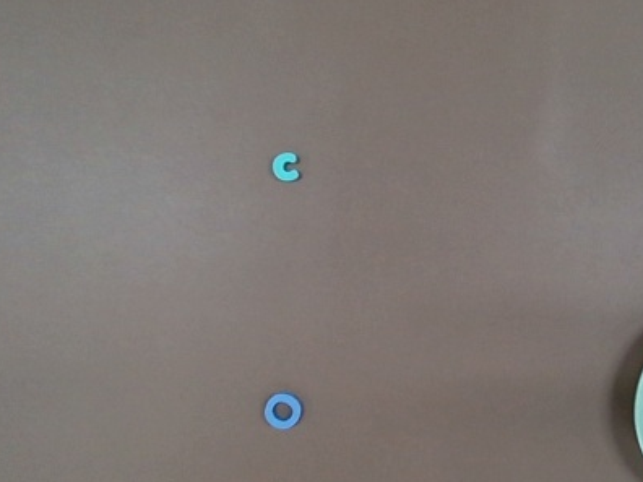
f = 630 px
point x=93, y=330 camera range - 23.0 inches
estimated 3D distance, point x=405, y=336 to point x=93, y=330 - 11.0 inches
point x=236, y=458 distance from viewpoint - 22.8 inches
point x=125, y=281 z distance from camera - 23.0 inches
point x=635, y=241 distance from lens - 22.4 inches
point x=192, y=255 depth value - 23.0 inches
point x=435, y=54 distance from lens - 22.7 inches
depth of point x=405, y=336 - 22.7 inches
